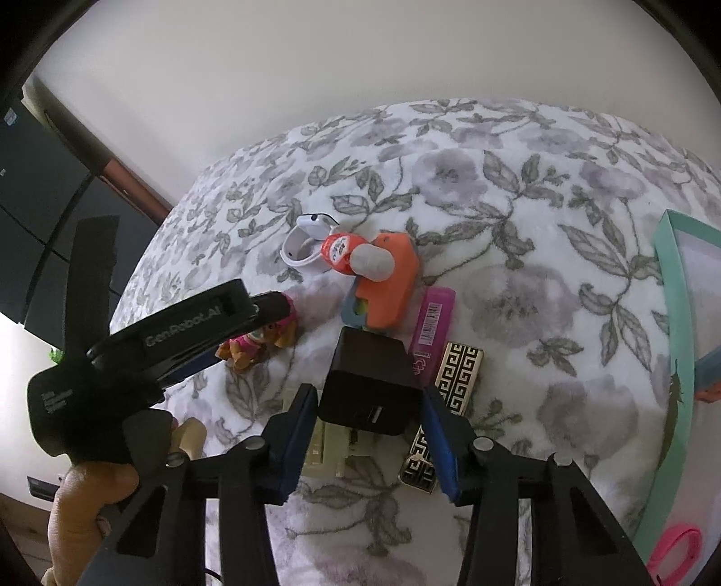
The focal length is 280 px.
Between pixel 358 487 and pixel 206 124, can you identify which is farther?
pixel 206 124

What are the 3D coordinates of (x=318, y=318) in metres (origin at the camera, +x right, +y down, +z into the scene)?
(-0.035, 0.001, 0.208)

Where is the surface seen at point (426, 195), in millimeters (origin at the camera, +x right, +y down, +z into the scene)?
(53, -105, 218)

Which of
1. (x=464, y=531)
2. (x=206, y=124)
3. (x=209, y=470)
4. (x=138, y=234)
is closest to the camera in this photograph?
(x=209, y=470)

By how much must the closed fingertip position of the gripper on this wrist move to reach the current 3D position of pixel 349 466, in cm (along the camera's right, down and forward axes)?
(-1.1, 5.4, 2.2)

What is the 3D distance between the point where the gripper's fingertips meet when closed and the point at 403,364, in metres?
0.02

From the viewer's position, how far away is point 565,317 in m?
0.14

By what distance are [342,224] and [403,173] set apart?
0.08 meters

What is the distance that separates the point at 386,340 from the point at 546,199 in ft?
0.55

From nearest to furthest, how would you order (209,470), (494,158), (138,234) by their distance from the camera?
1. (209,470)
2. (494,158)
3. (138,234)

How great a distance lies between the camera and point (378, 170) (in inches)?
9.74

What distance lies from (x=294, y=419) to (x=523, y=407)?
0.12 meters

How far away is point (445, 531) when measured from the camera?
0.374 ft

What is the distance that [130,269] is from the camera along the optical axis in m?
1.15

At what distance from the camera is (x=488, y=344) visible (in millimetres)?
150

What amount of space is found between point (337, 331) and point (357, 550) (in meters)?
0.15

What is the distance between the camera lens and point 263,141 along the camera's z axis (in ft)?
1.57

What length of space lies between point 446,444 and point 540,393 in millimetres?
86

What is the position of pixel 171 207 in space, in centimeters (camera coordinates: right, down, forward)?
(-107.1, -60.9, 116.4)

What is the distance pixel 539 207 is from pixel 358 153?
22.0cm

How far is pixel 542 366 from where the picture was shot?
132 mm

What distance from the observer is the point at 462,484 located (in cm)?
6.3

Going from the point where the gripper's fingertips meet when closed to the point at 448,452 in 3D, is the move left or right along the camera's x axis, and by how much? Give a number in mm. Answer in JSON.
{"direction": "right", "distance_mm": 24}

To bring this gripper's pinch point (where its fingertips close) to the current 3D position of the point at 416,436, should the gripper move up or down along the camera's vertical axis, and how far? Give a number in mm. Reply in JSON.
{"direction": "down", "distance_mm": 25}

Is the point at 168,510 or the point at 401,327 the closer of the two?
the point at 168,510

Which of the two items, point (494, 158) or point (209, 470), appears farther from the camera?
point (494, 158)

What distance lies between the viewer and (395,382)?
116 millimetres
